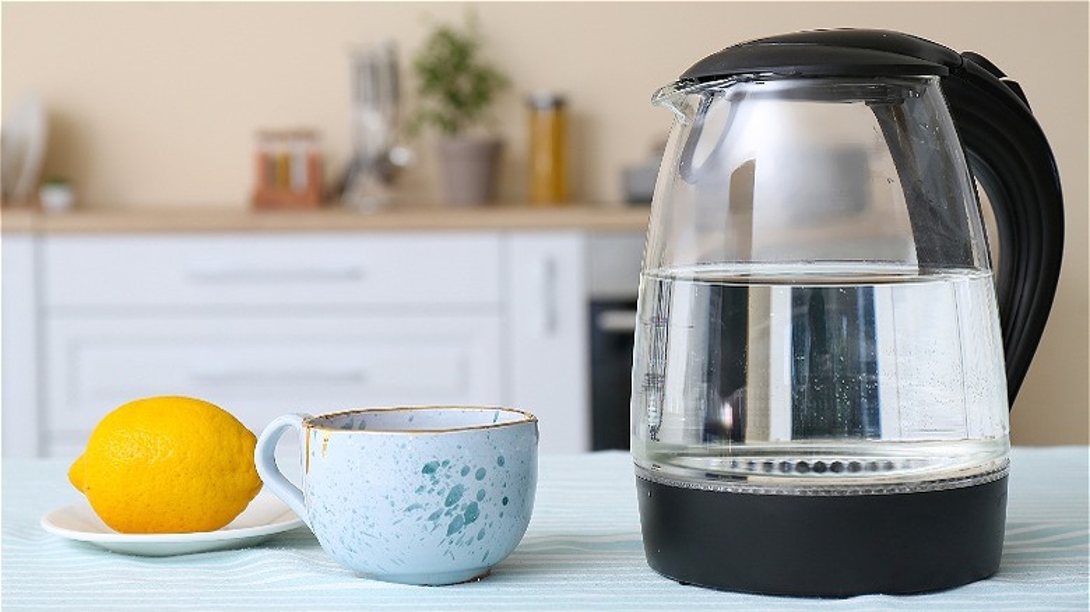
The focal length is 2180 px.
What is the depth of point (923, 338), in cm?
93.2
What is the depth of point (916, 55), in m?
0.927
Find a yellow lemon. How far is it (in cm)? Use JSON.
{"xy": [168, 467], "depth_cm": 98.7}
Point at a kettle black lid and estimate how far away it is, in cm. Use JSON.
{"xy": [829, 55], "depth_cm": 91.0}
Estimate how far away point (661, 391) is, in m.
0.962
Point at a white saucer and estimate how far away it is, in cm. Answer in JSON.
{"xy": [176, 544], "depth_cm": 97.9}
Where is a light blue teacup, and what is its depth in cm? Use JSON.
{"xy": [411, 488], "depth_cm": 90.0}
